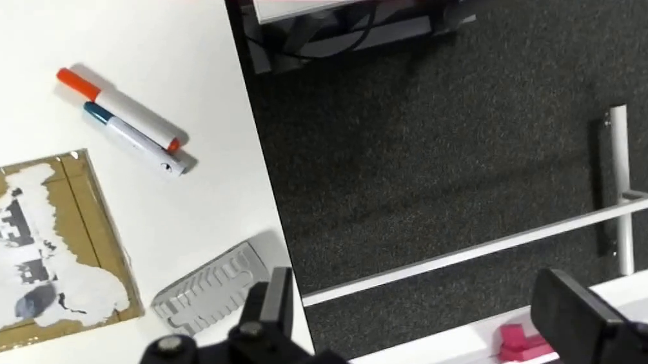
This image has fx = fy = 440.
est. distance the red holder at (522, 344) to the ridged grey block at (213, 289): 0.490 meters
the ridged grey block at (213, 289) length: 0.132 meters
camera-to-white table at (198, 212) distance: 0.536 meters
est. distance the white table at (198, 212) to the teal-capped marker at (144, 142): 0.100 meters
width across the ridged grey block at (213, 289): 0.066 meters
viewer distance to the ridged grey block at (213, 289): 0.505 meters
